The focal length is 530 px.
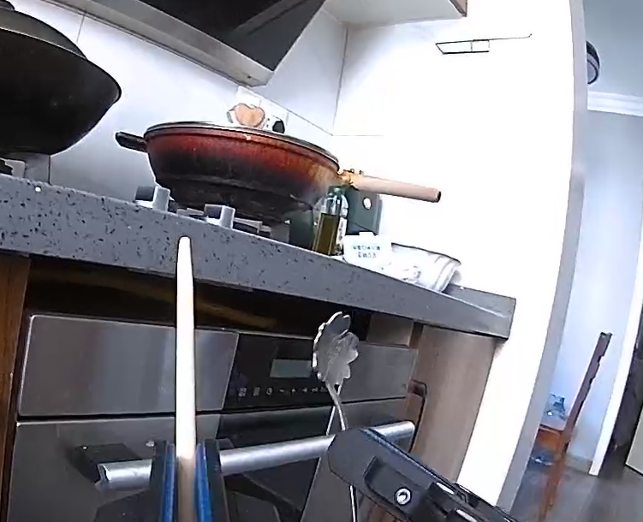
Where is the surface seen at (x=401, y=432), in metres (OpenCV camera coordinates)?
(0.114, 0.223, 0.678)

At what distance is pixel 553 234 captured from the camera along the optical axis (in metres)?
1.110

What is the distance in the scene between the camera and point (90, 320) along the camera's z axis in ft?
1.133

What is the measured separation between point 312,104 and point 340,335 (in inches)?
50.69

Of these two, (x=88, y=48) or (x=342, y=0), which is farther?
(x=342, y=0)

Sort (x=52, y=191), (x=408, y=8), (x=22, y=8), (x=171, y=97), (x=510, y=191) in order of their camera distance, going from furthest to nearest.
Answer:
1. (x=408, y=8)
2. (x=510, y=191)
3. (x=171, y=97)
4. (x=22, y=8)
5. (x=52, y=191)

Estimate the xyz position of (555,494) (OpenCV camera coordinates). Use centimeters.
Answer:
(135.3, 117.3, 248.4)

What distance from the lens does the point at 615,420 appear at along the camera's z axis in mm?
3159

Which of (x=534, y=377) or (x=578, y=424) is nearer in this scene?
(x=534, y=377)

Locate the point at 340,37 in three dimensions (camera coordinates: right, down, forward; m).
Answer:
(0.088, -0.671, 1.499)

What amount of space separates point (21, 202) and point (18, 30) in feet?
0.856

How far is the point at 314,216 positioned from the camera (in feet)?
3.844

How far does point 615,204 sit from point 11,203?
391.3 centimetres

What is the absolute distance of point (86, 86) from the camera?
527 mm

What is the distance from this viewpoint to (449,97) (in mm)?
1297

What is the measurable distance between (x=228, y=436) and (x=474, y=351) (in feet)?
2.259

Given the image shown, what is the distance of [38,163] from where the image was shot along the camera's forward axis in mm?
541

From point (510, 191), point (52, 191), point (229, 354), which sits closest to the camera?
point (52, 191)

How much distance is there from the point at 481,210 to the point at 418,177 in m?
0.193

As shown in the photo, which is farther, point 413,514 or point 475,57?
point 475,57

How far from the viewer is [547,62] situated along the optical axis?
3.753 ft

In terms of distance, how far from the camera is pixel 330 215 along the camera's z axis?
3.778 feet

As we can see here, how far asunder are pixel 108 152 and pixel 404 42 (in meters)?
0.894
